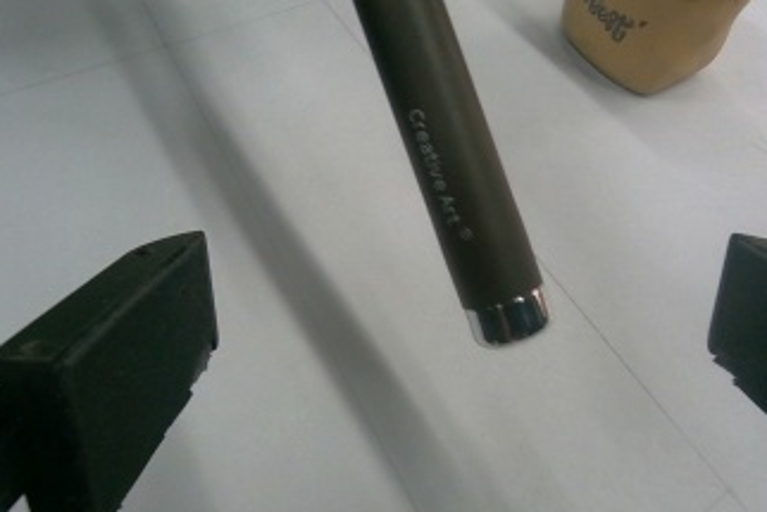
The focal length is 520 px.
Q1. Length of the silver cap (longest side) (inches)?
A1. 0.6 inches

